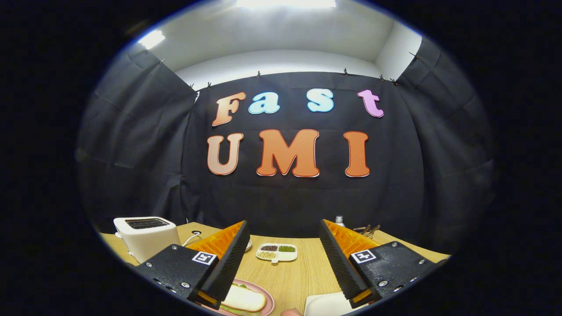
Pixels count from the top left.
Operator: In terms of depth, which comes first from the camera: the surface at [262, 121] or the small white divided dish @ [277, 253]?
Robot: the small white divided dish @ [277, 253]
Operator: Which one is closer to the lens, the surface at [202, 117] or the surface at [252, 185], in this image?
Robot: the surface at [252, 185]
Operator: I'd like the distance from the camera to the surface at [294, 114]. Report lengths in centimetres. Don't use digits.
Robot: eighty-seven centimetres
Operator: What's the range from the camera to the surface at [401, 159]? Report lengths in centimetres. Don't use digits.
Robot: seventy-one centimetres
Operator: How far is the surface at [394, 172] from the small white divided dish @ [277, 253]? Report lengths in centimetres. Don't use digits.
Robot: eighty-two centimetres
Operator: Compute the depth of the surface at [394, 172] in camera coordinates. Report lengths in centimetres. Don't use digits.
Robot: seventy-one centimetres
Operator: How far from the surface at [252, 185] is the surface at [294, 114]? Report lengths in centimetres. Don't use digits.
Robot: fifty-seven centimetres
